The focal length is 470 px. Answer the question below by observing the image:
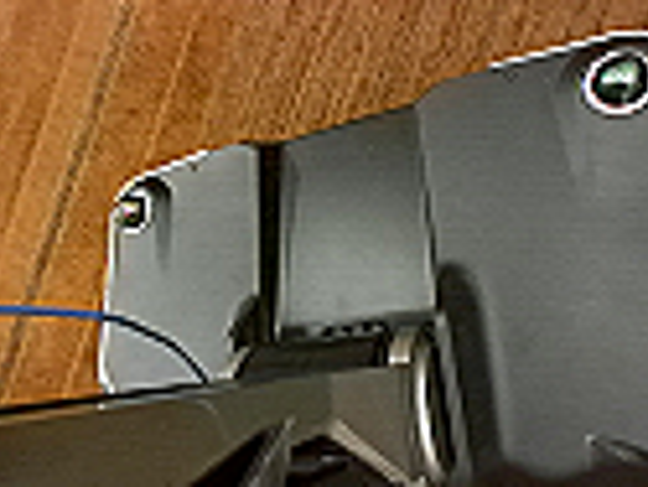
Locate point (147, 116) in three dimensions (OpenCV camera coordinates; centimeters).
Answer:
(-35.8, -26.1, 99.9)

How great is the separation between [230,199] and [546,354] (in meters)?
0.359

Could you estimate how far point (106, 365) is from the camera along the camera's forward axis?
57.9 cm

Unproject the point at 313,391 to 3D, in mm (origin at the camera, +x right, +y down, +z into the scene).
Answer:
(-5, 81, 259)

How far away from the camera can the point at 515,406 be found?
1.186 ft

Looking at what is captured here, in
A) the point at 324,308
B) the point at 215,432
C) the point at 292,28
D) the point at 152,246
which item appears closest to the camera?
the point at 215,432

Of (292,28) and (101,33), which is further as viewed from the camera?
(101,33)

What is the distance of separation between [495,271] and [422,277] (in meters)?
0.078

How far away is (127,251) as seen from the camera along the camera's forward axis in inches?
23.32

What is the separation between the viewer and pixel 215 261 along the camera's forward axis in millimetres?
528

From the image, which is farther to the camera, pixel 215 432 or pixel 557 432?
pixel 557 432

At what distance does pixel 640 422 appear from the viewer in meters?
0.329

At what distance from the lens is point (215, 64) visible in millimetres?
918

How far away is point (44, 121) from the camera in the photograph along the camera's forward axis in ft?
3.725

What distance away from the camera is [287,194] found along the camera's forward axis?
53.6 centimetres

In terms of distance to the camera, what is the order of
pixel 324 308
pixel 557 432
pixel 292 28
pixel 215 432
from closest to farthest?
pixel 215 432
pixel 557 432
pixel 324 308
pixel 292 28

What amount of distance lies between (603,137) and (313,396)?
0.314 meters

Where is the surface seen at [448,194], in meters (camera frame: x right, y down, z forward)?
(0.113, -0.045, 0.419)

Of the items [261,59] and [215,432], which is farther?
[261,59]

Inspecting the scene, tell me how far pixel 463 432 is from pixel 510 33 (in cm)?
56.9

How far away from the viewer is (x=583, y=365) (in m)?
0.350

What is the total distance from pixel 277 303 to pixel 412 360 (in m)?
0.207

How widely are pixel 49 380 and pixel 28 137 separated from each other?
1.834ft
